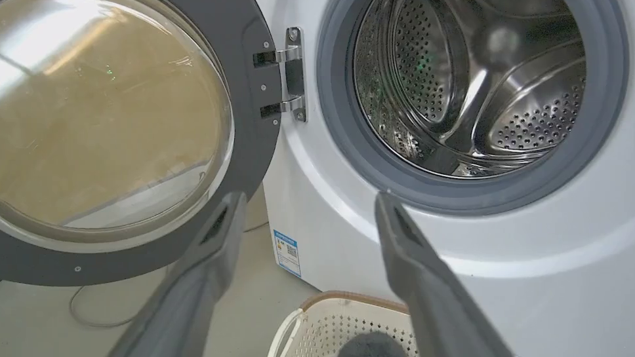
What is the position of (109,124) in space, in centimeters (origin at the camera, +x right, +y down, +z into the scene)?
(-21.7, -5.7, 32.3)

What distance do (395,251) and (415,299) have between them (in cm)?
1.3

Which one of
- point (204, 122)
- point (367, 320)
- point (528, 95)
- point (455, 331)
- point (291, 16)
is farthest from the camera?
point (528, 95)

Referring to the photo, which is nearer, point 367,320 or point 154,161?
point 154,161

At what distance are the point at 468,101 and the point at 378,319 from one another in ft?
1.61

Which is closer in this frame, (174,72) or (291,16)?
(174,72)

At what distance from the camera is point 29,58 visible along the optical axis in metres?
0.28

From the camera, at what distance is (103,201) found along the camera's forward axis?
0.34 meters

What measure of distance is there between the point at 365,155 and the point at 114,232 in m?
0.35

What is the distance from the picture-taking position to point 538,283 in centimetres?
37.2

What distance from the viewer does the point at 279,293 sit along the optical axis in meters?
0.71

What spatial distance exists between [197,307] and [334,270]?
1.854 feet

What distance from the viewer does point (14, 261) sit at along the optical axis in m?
0.35

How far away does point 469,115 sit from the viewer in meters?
0.71

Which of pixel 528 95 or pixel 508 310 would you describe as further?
pixel 528 95

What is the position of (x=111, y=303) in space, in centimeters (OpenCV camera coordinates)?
(-47.3, 28.8, 69.9)

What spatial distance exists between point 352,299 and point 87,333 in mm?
566

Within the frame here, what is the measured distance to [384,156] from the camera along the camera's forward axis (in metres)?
0.51

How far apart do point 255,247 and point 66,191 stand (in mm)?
564

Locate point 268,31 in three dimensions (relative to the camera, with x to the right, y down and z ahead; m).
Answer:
(-0.065, -0.195, 0.423)

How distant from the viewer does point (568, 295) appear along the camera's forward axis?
1.163ft

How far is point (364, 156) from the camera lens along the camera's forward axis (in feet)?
1.59

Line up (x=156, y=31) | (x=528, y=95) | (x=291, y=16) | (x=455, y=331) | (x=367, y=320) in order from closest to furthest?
(x=455, y=331) → (x=156, y=31) → (x=291, y=16) → (x=367, y=320) → (x=528, y=95)
